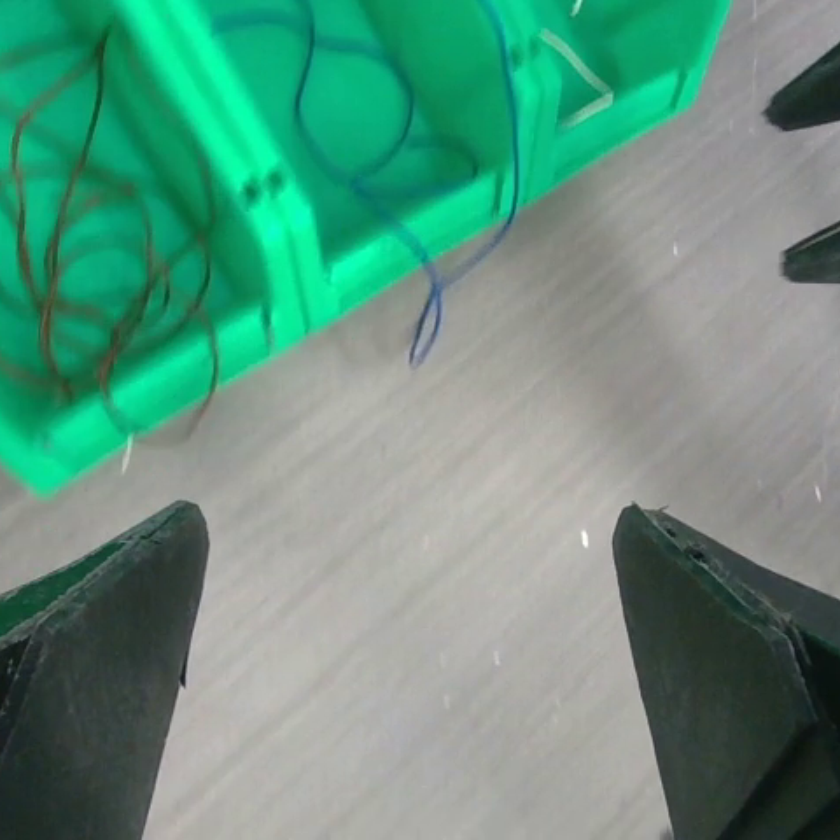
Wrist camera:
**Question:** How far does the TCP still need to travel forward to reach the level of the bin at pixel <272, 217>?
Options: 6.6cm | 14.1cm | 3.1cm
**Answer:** 14.1cm

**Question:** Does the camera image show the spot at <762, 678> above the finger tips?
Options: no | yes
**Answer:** no

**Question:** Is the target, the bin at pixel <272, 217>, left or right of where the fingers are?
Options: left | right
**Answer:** left

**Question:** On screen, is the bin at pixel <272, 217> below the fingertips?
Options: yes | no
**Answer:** no

